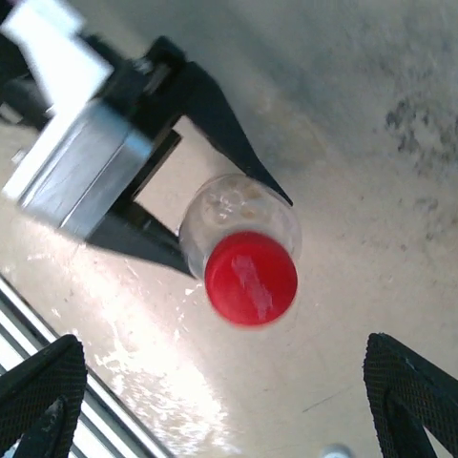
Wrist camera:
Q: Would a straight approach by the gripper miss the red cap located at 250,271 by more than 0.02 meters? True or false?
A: false
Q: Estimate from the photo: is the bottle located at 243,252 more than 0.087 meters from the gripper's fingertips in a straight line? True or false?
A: false
